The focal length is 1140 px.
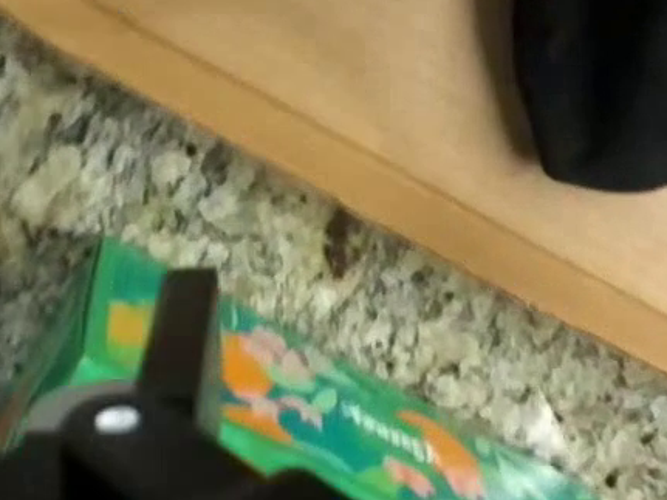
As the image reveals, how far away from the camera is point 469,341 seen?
43.7cm

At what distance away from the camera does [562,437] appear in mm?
459

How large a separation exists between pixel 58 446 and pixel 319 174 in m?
0.272

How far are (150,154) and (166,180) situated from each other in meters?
0.011

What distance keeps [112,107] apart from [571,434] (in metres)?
0.223

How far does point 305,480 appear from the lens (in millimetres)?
99

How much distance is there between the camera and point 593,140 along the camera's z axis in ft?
1.235

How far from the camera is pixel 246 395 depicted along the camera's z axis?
1.173 ft

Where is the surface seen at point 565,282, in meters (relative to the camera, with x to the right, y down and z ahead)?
(0.085, 0.012, 0.417)

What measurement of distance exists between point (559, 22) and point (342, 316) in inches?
5.32

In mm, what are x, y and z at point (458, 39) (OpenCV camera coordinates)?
(43, -72, 384)

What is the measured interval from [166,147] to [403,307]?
0.354 ft

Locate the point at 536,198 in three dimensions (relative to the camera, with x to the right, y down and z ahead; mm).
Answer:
(73, -19, 411)

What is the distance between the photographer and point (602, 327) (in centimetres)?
41.2

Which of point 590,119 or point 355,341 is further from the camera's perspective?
point 355,341

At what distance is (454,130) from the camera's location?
15.59 inches

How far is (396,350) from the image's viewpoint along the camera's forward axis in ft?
1.425

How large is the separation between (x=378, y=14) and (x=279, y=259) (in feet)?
0.317

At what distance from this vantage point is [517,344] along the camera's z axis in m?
0.440
